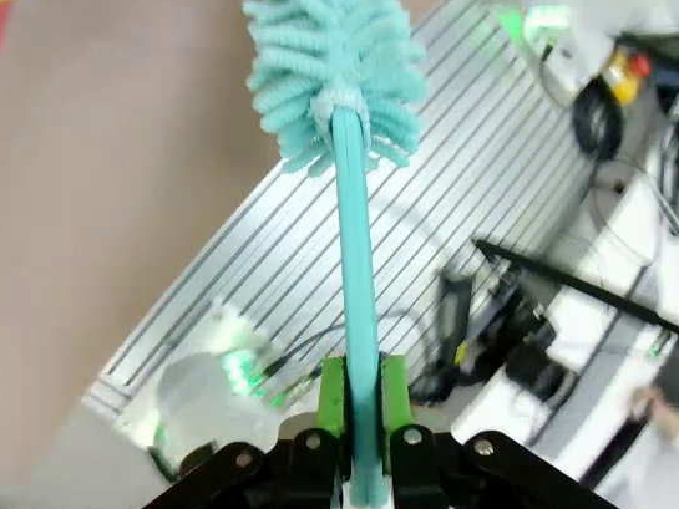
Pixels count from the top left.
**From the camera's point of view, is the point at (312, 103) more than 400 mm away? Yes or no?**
No

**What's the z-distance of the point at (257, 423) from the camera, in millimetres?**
Around 519 mm

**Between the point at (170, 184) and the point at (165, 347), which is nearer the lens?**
The point at (170, 184)

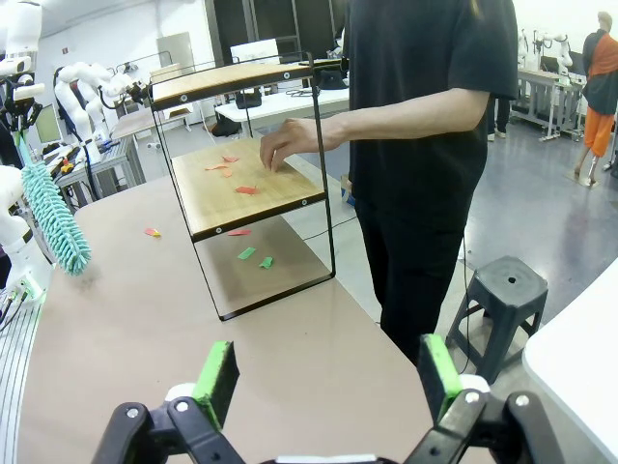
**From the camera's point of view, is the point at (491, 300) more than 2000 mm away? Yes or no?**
No

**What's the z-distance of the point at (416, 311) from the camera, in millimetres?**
Around 791 mm

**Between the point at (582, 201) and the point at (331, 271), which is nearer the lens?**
The point at (331, 271)

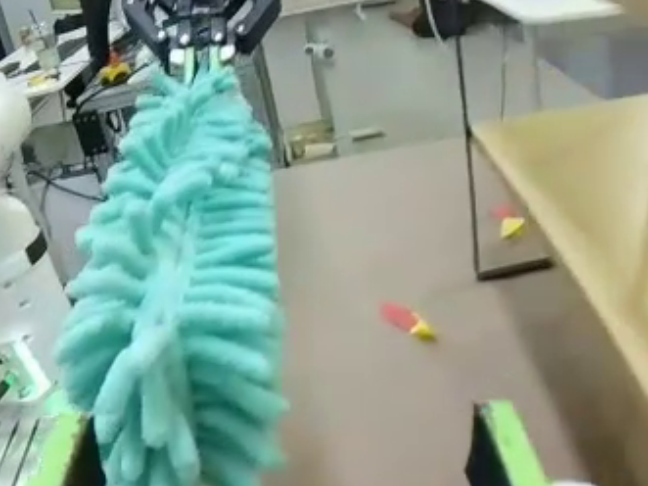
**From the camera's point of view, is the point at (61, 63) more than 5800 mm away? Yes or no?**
No

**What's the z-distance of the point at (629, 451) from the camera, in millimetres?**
Around 470 mm

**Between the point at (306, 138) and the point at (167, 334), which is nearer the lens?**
The point at (167, 334)

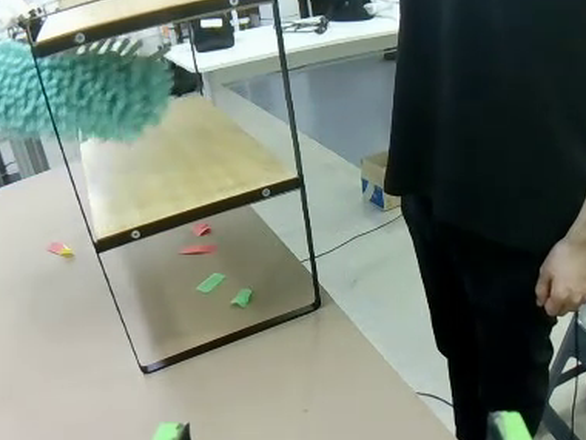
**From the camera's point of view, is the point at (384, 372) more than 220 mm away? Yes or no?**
Yes

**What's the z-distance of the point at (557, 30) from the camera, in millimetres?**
Around 515 mm

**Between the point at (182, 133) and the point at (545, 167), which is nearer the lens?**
The point at (545, 167)

